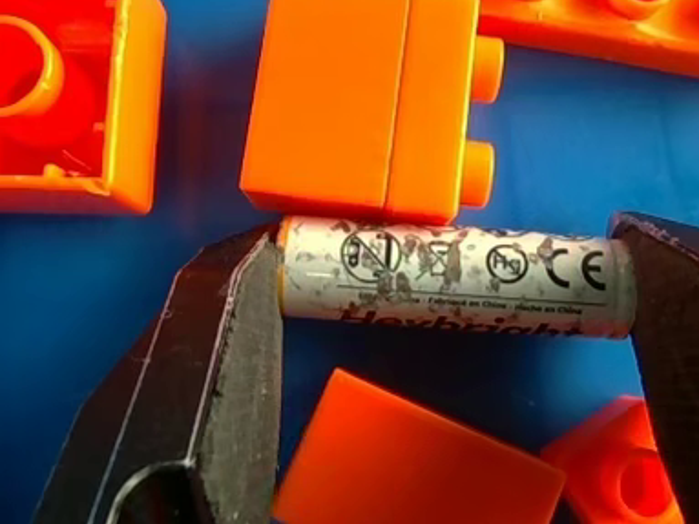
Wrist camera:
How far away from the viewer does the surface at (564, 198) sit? 10.9 cm.
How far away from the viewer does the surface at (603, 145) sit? 10.9 cm.
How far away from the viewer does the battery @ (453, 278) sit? 9.4 cm.
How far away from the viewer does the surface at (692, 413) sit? 7.9 cm.
